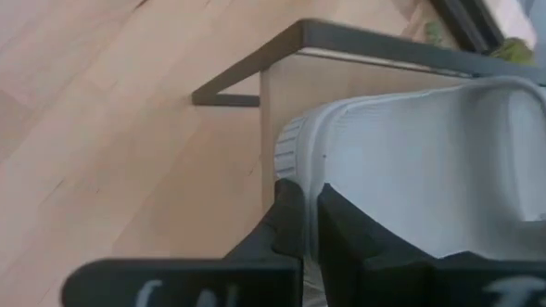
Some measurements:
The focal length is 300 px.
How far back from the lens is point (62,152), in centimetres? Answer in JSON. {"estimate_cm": 22.4}
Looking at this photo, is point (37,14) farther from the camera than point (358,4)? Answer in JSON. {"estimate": false}
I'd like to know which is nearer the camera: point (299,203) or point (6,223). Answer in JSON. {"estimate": "point (299,203)"}
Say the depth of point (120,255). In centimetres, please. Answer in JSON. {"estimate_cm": 24.5}
